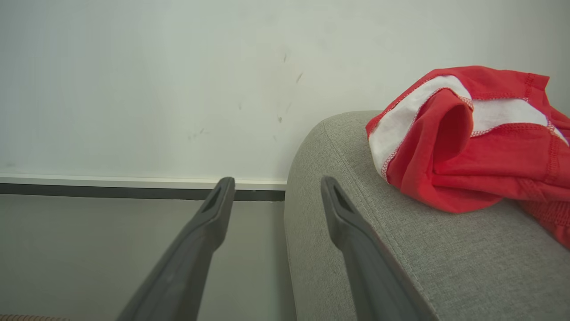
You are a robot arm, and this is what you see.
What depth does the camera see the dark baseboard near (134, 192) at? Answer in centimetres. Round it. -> 56 cm
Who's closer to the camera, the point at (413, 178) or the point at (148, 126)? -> the point at (413, 178)
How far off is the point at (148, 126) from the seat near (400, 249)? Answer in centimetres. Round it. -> 52 cm
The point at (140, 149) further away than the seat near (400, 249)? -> yes
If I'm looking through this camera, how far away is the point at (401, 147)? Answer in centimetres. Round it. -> 16 cm
